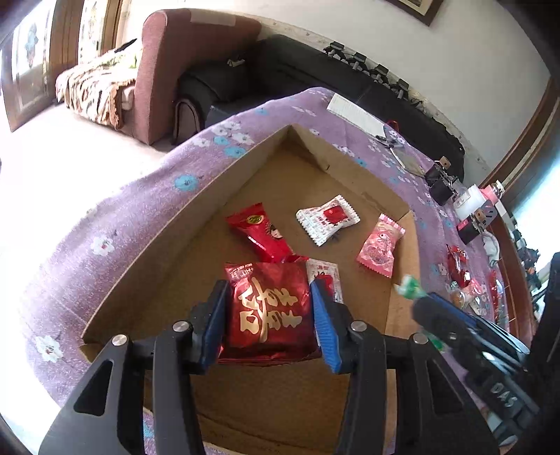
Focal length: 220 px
camera to the point at (350, 252) longer than camera to the point at (310, 271)?
=> Yes.
camera to the point at (174, 98) longer than camera to the point at (407, 330)?
=> Yes.
camera to the point at (180, 248) longer than camera to the point at (433, 154)?
=> No.
How far back from the lens is the point at (370, 107) in inches? Don't use digits.
=> Forty-six inches.
Kindly provide the distance between the point at (433, 154) and the point at (310, 271). [inches] Don't use digits.
=> Sixty-six inches.
distance the point at (370, 107) and the point at (350, 252)
[inches] Don't use digits.
=> Fifty-six inches.
